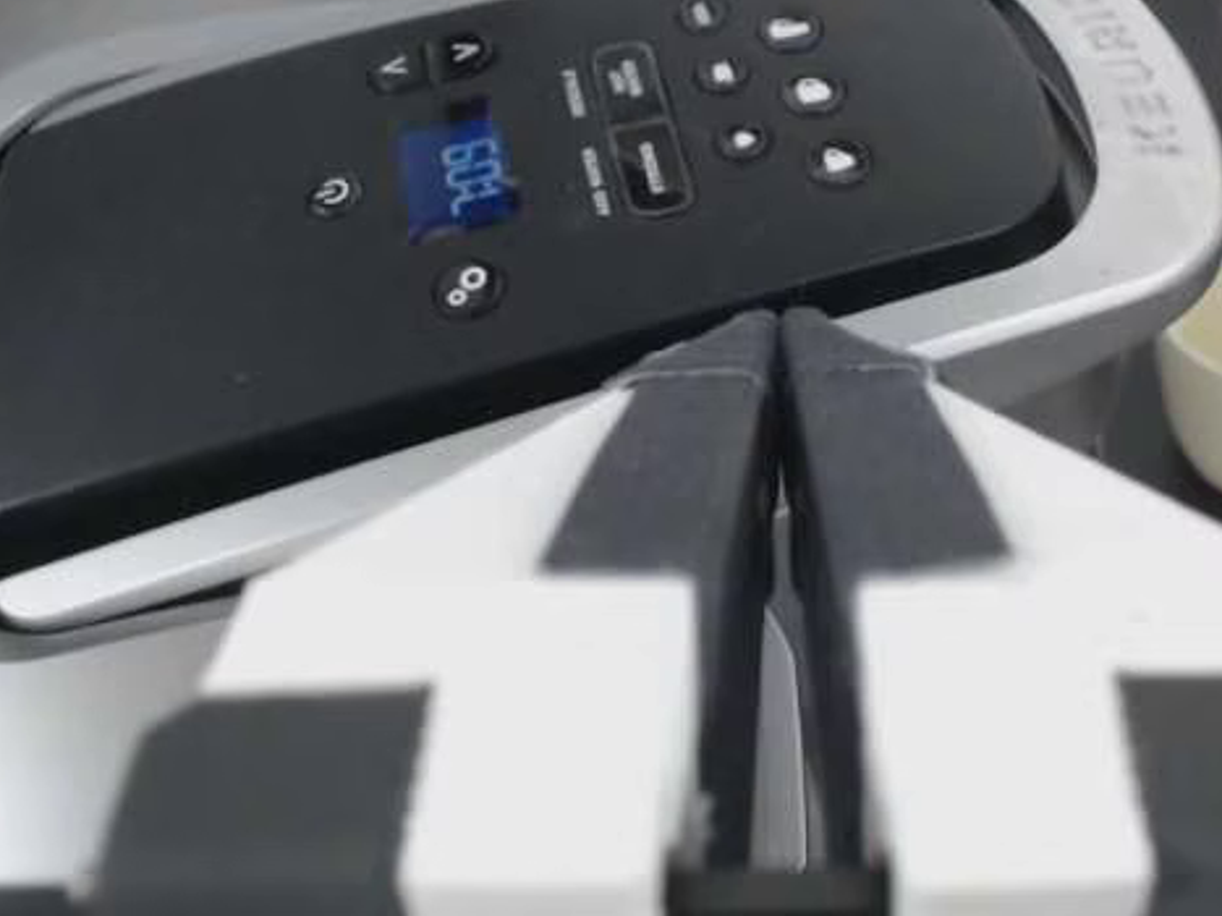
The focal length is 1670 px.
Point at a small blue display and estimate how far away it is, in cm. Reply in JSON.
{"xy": [456, 163], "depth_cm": 26.2}
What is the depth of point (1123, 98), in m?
0.27
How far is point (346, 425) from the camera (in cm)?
23.8
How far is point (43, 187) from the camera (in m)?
0.27
